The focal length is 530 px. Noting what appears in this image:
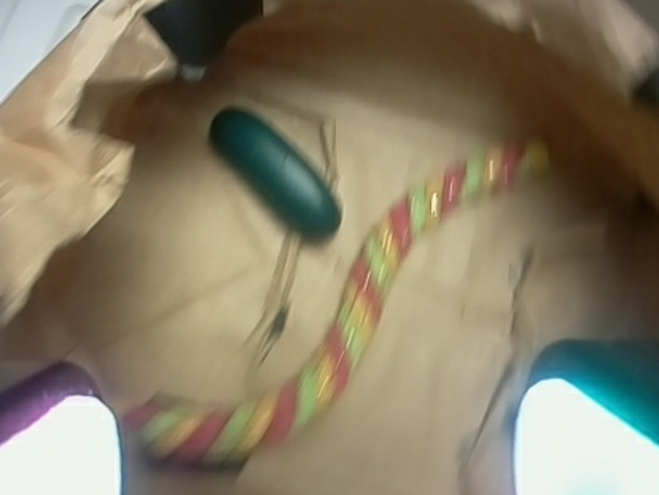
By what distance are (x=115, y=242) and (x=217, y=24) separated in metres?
0.122

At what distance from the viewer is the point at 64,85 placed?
143 millimetres

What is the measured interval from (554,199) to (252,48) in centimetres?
17.3

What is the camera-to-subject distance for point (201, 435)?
0.235 meters

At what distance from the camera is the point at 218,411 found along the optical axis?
9.48 inches

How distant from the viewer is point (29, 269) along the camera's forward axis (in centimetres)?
13.0

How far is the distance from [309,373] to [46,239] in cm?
14.5

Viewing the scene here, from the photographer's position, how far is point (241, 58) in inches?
10.31

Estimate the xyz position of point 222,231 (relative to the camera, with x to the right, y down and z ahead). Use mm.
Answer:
(-52, -7, 252)

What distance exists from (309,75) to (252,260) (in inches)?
3.90

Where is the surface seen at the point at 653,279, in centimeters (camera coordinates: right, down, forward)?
(15.9, 1.6, 26.1)

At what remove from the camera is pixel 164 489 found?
234mm

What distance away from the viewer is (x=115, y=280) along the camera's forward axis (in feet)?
0.791

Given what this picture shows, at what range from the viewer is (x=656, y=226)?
0.855ft

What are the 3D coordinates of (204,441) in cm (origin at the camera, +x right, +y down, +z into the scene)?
(-5.5, 8.7, 23.5)

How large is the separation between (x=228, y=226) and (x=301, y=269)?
41mm

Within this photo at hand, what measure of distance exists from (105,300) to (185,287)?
3.7 cm

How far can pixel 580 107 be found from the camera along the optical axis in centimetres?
24.1
